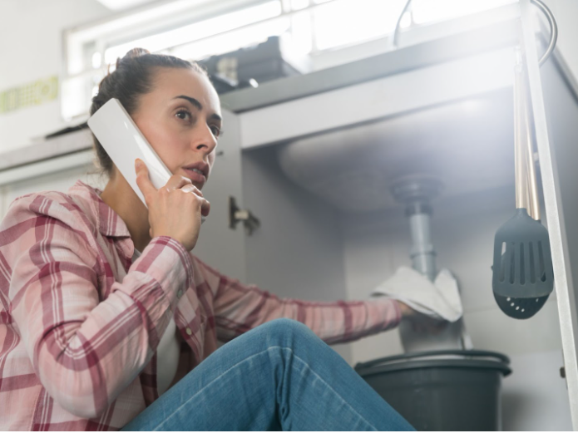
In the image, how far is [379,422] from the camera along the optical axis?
85 centimetres

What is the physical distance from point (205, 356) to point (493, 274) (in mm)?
497

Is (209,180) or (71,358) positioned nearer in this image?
(71,358)

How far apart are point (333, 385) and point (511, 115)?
0.74 metres

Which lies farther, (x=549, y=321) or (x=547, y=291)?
(x=549, y=321)

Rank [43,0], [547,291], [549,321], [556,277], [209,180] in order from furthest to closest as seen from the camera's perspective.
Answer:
[43,0]
[549,321]
[209,180]
[547,291]
[556,277]

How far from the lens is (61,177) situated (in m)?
1.36

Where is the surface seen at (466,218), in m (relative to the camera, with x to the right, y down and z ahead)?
(0.46, 0.01, 1.81)

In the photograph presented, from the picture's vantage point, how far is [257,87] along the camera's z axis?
1488mm

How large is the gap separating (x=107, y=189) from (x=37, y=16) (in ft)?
6.66

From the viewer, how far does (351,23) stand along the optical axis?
226 cm

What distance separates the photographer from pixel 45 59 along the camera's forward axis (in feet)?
9.17

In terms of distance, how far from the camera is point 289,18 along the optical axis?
243cm

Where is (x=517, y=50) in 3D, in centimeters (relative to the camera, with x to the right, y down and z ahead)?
(29, -21, 88)

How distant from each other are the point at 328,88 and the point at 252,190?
276mm

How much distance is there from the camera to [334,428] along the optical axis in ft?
2.80

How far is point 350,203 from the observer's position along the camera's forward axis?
1814 mm

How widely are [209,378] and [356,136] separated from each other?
715 millimetres

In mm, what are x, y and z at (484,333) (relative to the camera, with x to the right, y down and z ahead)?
(487, 292, 1742)

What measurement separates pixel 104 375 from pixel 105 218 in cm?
30

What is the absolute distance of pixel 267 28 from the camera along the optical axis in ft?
8.17

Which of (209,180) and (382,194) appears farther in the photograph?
(382,194)

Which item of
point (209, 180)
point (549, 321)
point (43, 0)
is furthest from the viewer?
point (43, 0)
